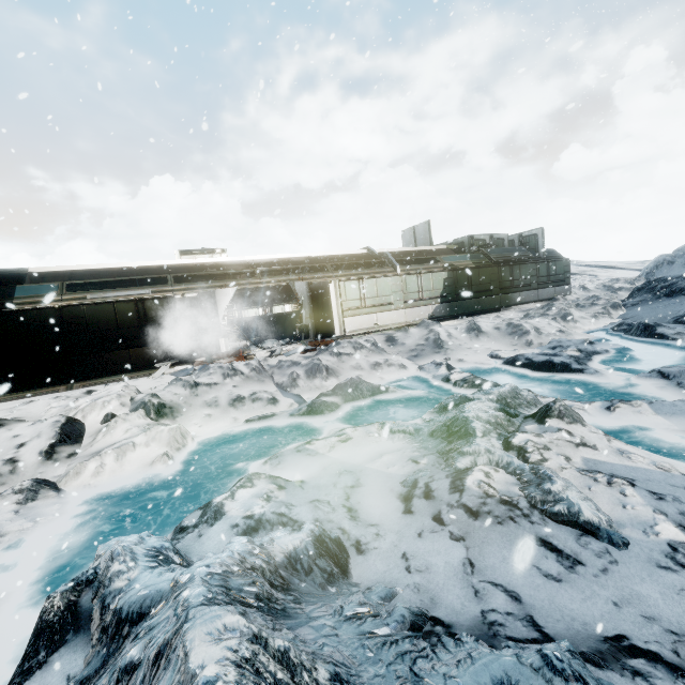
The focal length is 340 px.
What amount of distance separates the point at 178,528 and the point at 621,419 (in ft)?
24.9

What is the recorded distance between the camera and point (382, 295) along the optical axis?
17484mm

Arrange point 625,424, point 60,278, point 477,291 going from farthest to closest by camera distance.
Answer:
point 477,291
point 60,278
point 625,424

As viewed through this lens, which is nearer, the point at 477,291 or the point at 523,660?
the point at 523,660

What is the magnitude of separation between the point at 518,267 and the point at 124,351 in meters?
21.9

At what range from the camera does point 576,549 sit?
3.24 m

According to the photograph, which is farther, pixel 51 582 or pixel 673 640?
pixel 51 582

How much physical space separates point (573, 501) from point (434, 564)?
5.68 feet

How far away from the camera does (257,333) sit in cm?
2317

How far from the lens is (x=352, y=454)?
20.6ft

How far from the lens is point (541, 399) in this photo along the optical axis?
25.0ft

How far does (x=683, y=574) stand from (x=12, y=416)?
12852 millimetres

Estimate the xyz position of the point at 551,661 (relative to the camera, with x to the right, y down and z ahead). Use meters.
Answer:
(1.13, 1.73, 1.85)

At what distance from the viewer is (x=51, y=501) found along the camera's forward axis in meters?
5.80

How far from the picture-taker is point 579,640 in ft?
8.01

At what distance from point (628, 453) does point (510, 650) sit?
412 centimetres

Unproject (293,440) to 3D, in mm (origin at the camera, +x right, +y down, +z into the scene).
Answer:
(-1104, 2219, 7762)

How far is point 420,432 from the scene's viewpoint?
6.55 meters

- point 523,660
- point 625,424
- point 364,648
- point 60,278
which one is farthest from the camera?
point 60,278

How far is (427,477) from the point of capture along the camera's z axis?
483 cm

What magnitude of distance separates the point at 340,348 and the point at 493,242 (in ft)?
53.7

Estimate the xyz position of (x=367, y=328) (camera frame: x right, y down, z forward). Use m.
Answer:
(1.26, -0.73, 17.20)

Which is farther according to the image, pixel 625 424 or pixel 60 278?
pixel 60 278
